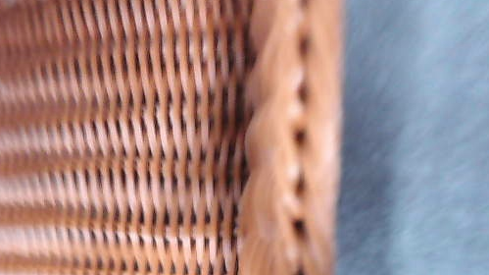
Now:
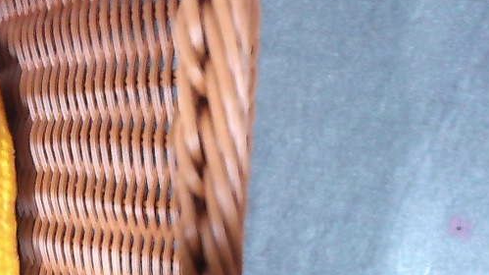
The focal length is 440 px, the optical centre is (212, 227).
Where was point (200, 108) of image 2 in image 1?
moved
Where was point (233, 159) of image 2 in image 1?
moved
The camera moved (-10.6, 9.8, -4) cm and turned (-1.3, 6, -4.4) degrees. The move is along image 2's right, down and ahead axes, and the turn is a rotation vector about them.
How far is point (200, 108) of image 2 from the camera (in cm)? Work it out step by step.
In image 1: it moved, so can't triangulate
Depth by eye ≈ 8.6 cm
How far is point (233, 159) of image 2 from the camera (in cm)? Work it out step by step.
In image 1: it moved, so can't triangulate
Depth by eye ≈ 8.6 cm
